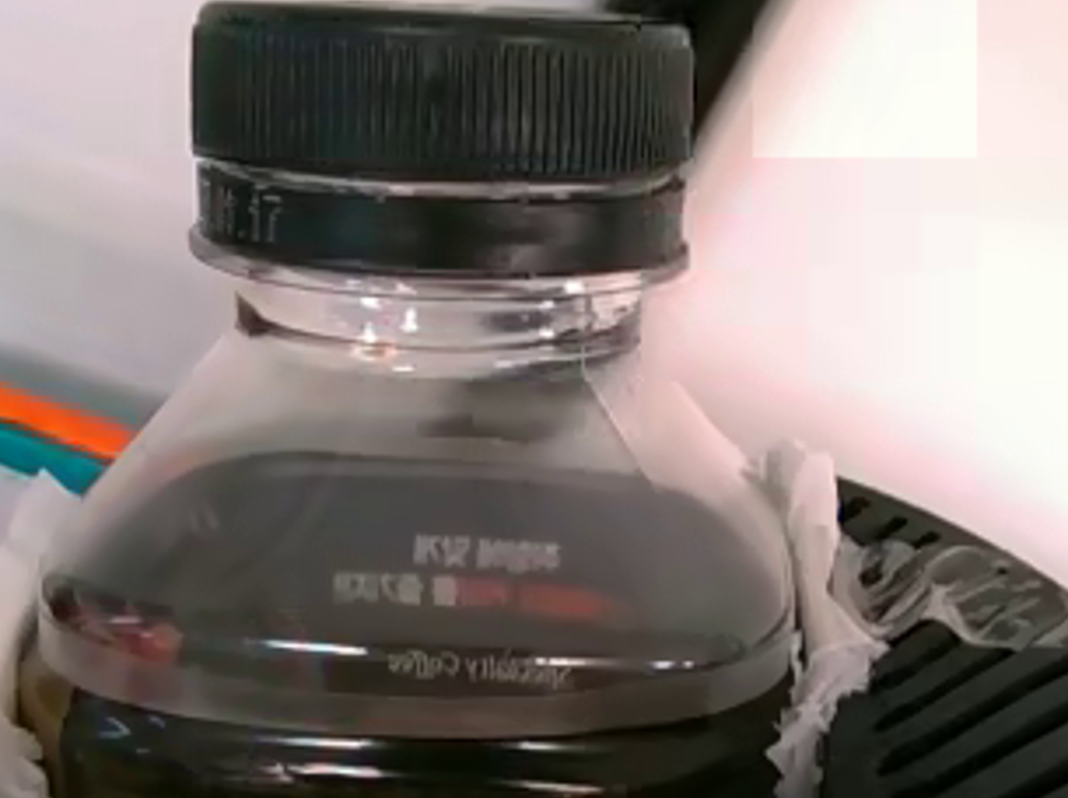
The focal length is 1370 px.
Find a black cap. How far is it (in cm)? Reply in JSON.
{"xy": [330, 103], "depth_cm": 9.3}
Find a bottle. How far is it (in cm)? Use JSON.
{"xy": [407, 673], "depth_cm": 8.8}
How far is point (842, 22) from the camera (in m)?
0.38
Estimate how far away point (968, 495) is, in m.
0.52
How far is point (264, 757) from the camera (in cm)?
8.7
